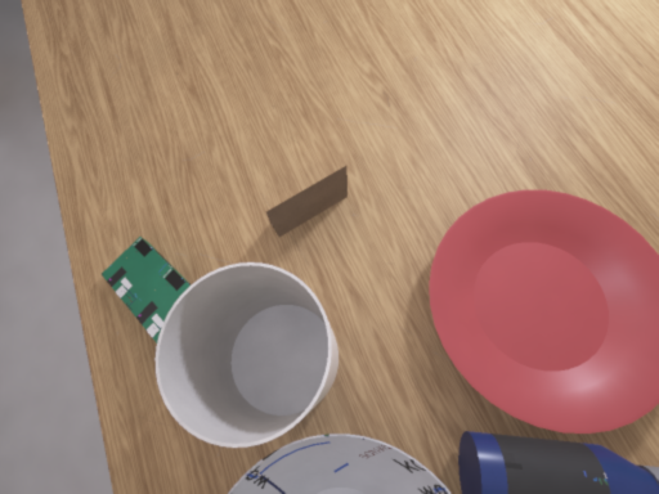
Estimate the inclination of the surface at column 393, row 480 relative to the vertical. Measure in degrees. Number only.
40
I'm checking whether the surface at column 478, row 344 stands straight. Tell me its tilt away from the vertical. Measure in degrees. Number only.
64
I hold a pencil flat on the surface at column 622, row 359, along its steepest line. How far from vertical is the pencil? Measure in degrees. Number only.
63
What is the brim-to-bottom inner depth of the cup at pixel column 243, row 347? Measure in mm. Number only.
118
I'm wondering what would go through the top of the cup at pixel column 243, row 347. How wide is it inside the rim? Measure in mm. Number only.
85
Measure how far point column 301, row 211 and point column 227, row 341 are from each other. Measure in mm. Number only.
120
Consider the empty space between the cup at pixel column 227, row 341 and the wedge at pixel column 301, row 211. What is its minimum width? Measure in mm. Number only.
60
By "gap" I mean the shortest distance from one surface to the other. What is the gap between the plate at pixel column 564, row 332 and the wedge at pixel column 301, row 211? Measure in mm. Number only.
92
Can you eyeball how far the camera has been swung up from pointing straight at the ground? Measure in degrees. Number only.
19
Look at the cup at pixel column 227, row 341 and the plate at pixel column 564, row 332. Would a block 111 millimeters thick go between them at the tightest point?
no
